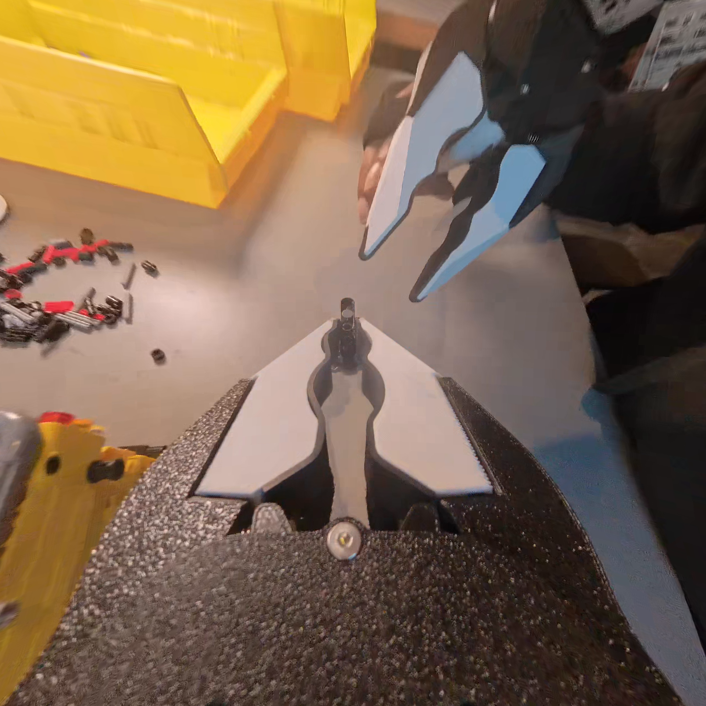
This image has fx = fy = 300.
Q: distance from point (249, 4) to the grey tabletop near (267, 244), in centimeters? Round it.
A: 25 centimeters
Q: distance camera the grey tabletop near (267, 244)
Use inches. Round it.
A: 11 inches
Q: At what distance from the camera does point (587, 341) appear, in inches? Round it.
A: 11 inches
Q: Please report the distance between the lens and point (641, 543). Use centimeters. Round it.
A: 19 centimeters
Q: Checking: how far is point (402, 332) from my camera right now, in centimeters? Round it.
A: 25 centimeters
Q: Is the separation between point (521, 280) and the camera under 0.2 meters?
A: no
